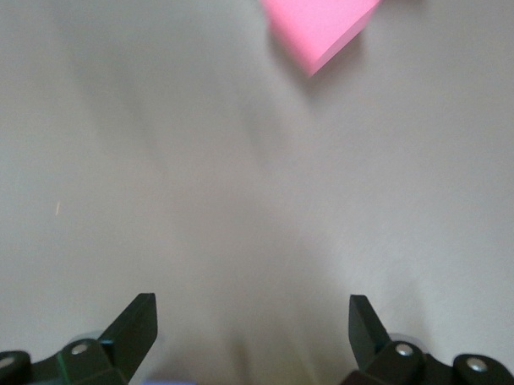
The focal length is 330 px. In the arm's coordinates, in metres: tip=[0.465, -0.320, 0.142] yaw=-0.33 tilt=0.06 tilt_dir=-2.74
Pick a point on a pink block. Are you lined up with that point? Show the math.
Pink block: pixel (314, 18)
Where the gripper would land: (269, 234)
Error right in the picture ≈ 0.038 m
Error up in the picture ≈ 0.172 m
Picture right, in the arm's axes = (cos(yaw), sin(yaw)) = (cos(-0.33), sin(-0.33)) = (0.946, -0.324)
Picture up, in the arm's axes = (-sin(yaw), cos(yaw)) = (0.324, 0.946)
Move = error right × picture right + error up × picture up = 0.038 × (0.946, -0.324) + 0.172 × (0.324, 0.946) = (0.092, 0.150) m
Target = tip + move = (0.465, -0.320) + (0.092, 0.150) = (0.557, -0.170) m
Distance to move = √(0.092² + 0.150²) = 0.176 m
Lined up (within 0.02 m)? 0.176 ≥ 0.02, so no
